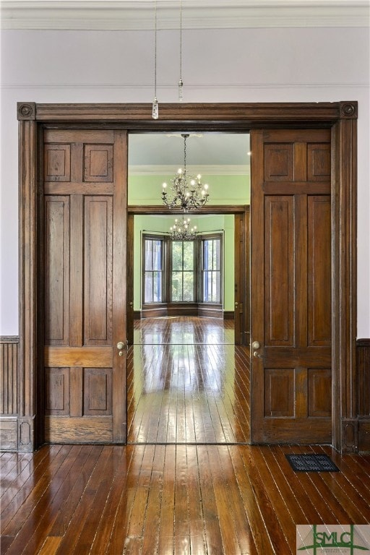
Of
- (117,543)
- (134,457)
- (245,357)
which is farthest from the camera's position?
(245,357)

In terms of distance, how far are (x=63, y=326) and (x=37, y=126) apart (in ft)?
5.99

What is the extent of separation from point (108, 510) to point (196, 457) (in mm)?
974

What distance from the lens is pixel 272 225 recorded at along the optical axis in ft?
11.9

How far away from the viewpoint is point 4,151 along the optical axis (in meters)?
3.51

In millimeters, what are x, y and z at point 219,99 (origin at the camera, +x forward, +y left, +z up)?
(3496, -306, 1587)

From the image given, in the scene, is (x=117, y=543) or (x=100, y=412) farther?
(x=100, y=412)

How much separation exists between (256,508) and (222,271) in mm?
10546

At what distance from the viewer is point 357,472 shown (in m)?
3.04

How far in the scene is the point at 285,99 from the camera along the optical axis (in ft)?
11.4

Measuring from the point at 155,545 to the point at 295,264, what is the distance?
2458 mm

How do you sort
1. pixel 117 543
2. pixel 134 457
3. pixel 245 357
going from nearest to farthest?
1. pixel 117 543
2. pixel 134 457
3. pixel 245 357

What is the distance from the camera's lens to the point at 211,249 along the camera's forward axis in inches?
535

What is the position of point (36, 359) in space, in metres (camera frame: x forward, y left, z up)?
(3.50, 1.33, -0.73)

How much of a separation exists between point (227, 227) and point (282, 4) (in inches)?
366

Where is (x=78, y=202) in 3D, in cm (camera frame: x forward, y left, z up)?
(361, 98, 69)

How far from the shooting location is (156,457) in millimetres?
3295

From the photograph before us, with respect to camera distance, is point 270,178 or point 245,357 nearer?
point 270,178

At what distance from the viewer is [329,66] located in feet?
11.4

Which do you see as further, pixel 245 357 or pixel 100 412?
pixel 245 357

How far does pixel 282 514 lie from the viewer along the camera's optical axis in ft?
8.13

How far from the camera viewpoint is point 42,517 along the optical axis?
2.46 m

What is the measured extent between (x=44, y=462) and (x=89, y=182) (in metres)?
2.43
